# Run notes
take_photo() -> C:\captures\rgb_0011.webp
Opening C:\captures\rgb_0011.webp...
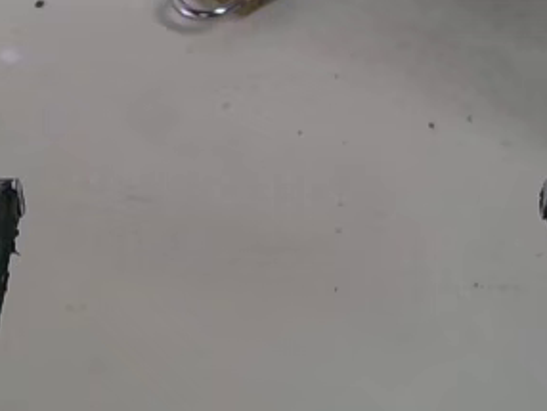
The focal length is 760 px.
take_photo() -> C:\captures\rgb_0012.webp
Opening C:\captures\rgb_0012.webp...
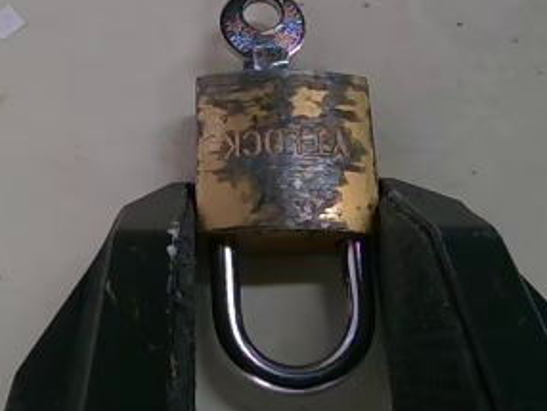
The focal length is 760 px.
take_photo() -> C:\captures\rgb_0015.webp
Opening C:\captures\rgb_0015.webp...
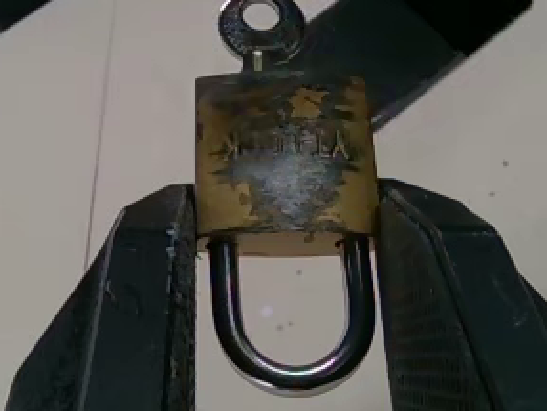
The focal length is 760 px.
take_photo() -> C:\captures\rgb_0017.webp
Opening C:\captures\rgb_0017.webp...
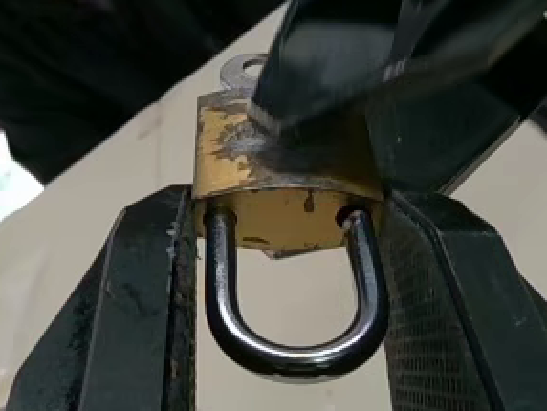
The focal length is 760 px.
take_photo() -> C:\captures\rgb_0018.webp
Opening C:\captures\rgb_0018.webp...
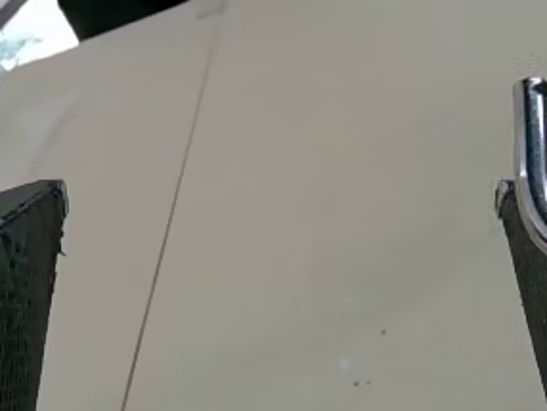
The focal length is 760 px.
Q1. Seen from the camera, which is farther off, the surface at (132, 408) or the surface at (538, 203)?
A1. The surface at (132, 408).

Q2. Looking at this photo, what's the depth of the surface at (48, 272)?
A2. 94 mm.

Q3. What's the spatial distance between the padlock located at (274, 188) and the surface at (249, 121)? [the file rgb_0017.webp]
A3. 11 mm.

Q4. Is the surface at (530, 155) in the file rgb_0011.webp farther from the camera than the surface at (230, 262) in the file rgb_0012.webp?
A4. Yes.

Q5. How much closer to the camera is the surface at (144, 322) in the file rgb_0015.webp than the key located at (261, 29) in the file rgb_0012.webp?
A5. 46 mm.

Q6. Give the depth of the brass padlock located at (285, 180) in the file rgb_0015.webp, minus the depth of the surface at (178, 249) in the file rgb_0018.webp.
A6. -283 mm.

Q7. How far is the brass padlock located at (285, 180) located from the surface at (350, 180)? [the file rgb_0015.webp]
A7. 8 mm.

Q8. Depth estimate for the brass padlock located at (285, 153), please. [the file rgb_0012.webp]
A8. 102 mm.

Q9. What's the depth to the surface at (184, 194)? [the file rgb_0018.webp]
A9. 424 mm.

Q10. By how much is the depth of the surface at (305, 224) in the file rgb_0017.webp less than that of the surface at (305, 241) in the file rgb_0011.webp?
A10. 83 mm.

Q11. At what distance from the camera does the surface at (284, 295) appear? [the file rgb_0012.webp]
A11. 99 mm.

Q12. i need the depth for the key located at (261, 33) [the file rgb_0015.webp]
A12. 113 mm.

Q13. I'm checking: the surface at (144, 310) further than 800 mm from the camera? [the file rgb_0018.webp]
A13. No.

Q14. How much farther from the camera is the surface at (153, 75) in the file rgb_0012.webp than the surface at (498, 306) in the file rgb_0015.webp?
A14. 40 mm.

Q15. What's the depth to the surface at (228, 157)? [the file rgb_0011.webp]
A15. 193 mm.

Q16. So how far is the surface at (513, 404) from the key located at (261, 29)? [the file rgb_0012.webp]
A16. 69 mm.

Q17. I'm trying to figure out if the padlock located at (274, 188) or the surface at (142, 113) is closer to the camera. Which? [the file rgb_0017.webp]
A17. The padlock located at (274, 188).

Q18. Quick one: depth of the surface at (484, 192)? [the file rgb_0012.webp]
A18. 107 mm.

